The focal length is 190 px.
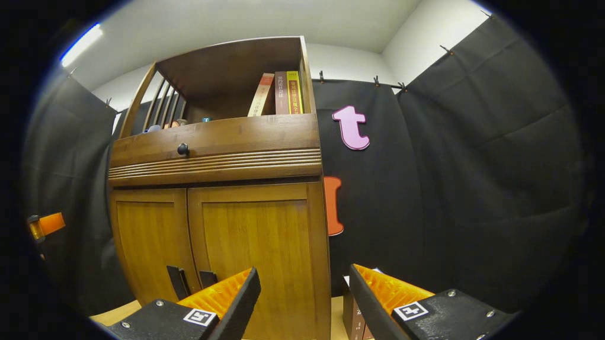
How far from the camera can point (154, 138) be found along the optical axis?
343mm

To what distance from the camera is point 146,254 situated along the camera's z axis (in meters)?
0.292

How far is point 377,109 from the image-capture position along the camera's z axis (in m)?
1.015

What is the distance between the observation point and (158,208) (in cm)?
32.2

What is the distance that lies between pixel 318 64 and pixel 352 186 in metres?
1.669

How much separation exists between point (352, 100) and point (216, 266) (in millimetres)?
1094

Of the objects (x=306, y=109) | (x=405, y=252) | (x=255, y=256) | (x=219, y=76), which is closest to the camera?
(x=255, y=256)

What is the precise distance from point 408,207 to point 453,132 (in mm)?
487

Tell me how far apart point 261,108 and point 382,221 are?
0.775 m

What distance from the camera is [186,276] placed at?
29.5cm

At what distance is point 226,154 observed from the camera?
0.352m

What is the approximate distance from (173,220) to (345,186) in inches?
28.82

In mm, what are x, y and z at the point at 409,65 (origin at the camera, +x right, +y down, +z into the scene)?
(1141, -1275, 1484)

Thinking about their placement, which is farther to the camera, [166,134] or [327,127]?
[327,127]

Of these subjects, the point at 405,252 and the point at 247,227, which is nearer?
the point at 247,227

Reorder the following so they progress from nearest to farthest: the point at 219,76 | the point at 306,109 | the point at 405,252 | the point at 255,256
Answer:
the point at 255,256 < the point at 306,109 < the point at 219,76 < the point at 405,252

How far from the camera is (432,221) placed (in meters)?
0.771

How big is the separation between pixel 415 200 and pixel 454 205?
234 mm

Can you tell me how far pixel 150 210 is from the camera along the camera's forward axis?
31.8cm

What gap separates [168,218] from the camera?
1.053ft

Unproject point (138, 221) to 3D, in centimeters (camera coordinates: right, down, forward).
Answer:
(-39.0, 13.2, 30.8)

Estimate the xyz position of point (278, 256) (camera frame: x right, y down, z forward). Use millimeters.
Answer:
(-44, 186, 325)
